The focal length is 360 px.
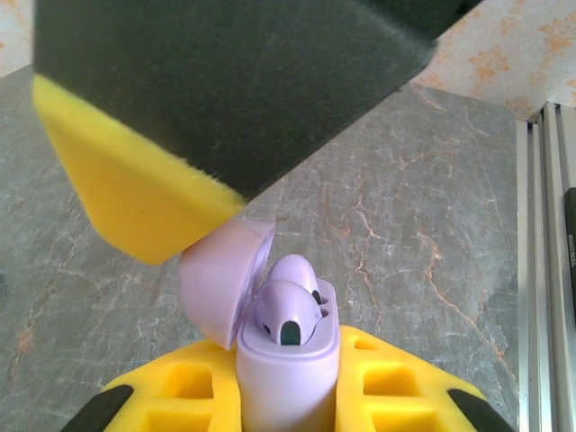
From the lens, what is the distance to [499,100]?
58.0 cm

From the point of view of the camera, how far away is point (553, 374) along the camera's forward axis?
281mm

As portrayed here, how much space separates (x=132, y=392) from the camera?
0.061m

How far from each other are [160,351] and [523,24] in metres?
0.622

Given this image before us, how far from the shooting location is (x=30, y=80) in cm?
50.5

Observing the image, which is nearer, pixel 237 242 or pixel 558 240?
pixel 237 242

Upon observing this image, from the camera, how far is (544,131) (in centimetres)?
51.5

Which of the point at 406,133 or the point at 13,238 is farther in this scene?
the point at 406,133

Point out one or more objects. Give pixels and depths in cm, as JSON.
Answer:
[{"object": "lilac charging case", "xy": [288, 378], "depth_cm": 6.0}, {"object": "lid", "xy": [216, 289], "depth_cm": 6.5}]

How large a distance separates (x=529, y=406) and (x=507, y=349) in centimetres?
4.1

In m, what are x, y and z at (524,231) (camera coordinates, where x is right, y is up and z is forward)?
(0.262, -0.016, 0.382)

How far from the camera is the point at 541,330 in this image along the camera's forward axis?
30.7cm

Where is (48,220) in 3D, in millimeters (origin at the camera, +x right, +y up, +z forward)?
(-231, -3, 344)

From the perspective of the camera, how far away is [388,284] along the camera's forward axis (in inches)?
12.59

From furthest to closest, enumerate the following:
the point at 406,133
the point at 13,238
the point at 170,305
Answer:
the point at 406,133, the point at 13,238, the point at 170,305

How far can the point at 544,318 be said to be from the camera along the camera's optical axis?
31.6cm

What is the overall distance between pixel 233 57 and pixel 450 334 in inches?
12.18

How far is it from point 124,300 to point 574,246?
1.440 ft
